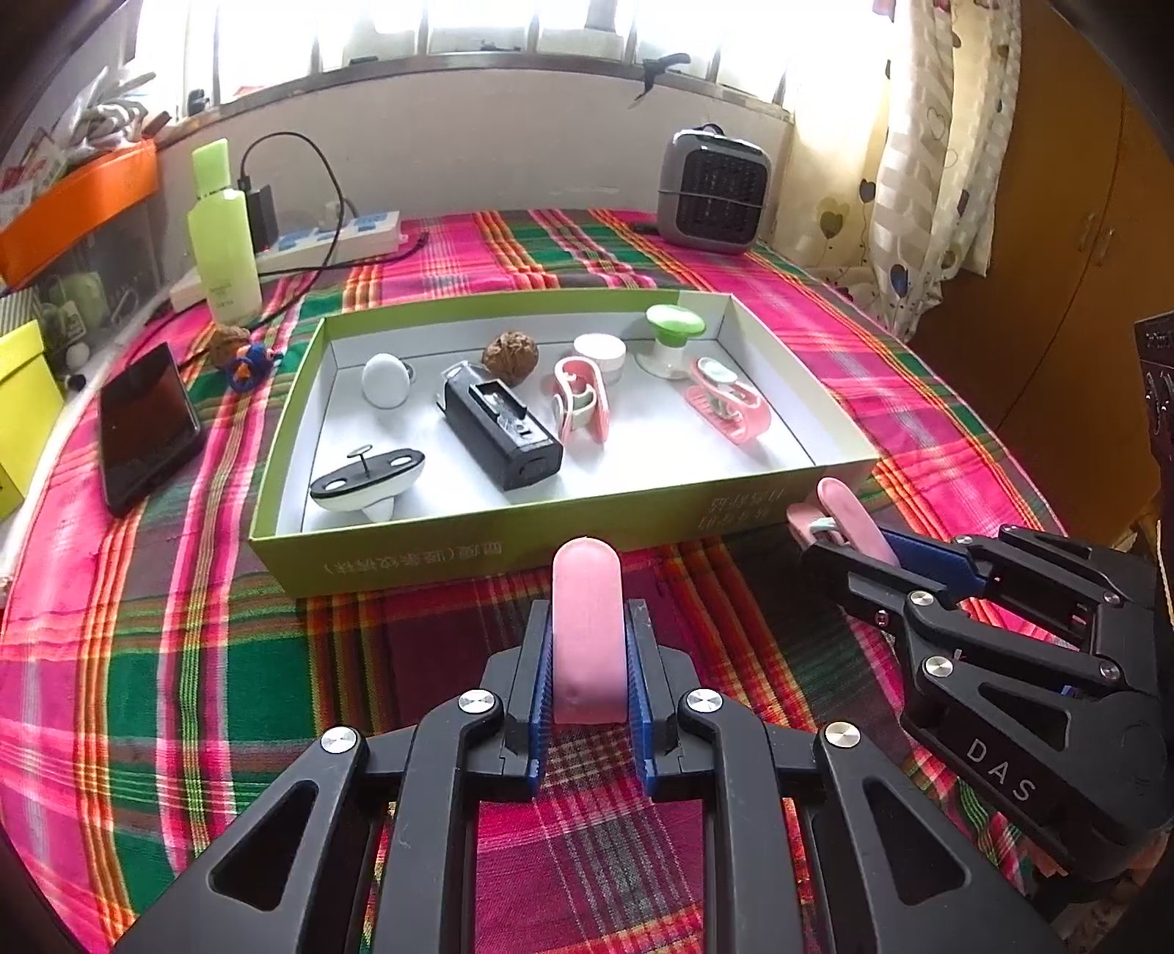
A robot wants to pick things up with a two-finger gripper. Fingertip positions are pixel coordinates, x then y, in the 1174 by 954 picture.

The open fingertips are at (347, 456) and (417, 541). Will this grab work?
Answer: Yes

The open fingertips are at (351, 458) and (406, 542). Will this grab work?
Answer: Yes

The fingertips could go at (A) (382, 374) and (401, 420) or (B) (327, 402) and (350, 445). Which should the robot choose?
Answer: A

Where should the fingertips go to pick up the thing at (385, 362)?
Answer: [[359, 379], [409, 425]]

